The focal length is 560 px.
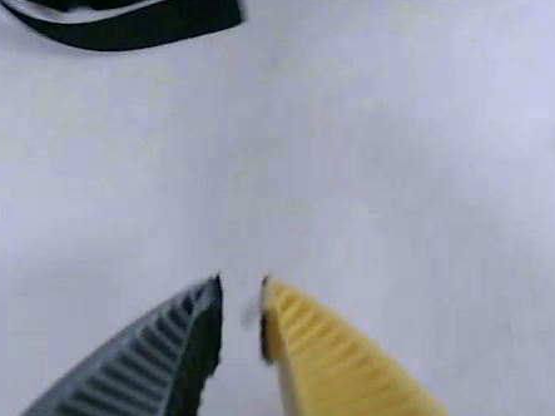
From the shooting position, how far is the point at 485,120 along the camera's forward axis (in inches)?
8.40

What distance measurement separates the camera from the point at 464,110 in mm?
215

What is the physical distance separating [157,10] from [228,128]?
63mm

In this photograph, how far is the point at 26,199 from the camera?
21.9 centimetres

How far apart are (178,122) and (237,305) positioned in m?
0.076

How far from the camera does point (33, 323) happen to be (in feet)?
0.669

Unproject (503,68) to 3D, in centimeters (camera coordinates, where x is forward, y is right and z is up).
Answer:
(21.9, 8.7, 5.4)

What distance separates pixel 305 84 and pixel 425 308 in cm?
9.6

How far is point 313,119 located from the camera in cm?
21.9

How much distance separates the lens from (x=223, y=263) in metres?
0.205

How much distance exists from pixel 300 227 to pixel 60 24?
133 mm

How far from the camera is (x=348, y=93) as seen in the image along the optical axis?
221 millimetres

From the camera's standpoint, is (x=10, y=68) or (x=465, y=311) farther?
(x=10, y=68)

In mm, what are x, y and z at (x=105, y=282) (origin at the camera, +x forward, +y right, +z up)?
(206, -62, -27)

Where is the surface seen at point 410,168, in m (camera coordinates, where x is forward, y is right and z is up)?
(0.210, 0.049, 0.015)

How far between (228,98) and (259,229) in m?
0.056

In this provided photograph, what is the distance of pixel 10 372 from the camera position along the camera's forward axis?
0.199 meters

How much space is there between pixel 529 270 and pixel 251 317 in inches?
3.80

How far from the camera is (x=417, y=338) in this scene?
0.193 meters
